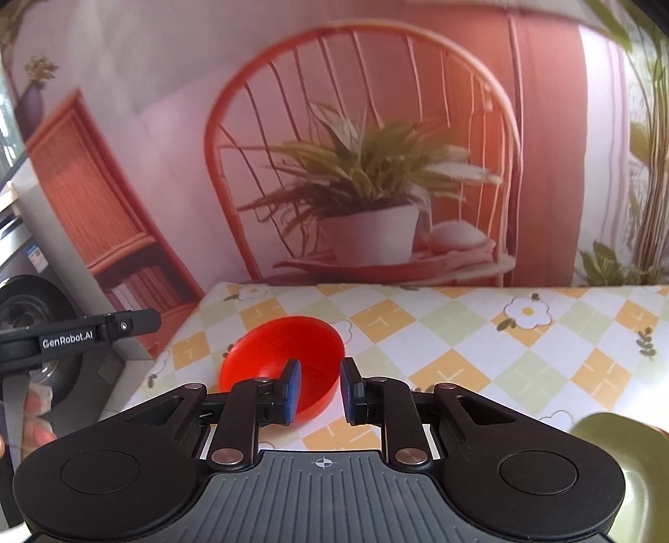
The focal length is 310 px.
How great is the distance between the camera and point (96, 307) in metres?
1.108

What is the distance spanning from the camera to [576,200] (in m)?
0.327

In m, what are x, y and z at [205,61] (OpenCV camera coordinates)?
(-0.136, -0.274, 0.278)

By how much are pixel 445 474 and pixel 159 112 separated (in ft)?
1.488

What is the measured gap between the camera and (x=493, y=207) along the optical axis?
1.246ft

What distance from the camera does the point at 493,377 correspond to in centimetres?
25.2

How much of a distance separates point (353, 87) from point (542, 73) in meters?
0.239

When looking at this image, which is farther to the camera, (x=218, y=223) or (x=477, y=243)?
(x=218, y=223)

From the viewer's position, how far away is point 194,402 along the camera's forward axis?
0.263 ft

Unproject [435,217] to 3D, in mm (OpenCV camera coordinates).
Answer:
(163, -105, 412)

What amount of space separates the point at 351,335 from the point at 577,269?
1.326ft

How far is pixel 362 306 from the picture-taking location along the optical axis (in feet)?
1.257

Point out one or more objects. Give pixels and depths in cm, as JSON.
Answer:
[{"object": "table", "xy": [481, 347], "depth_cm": 28.3}]

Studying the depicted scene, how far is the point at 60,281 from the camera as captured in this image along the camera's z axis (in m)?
0.962

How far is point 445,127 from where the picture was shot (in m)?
0.317

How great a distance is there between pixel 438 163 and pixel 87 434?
1.360 ft

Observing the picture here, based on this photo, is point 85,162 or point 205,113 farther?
point 85,162

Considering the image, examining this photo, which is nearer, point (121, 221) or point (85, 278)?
point (121, 221)
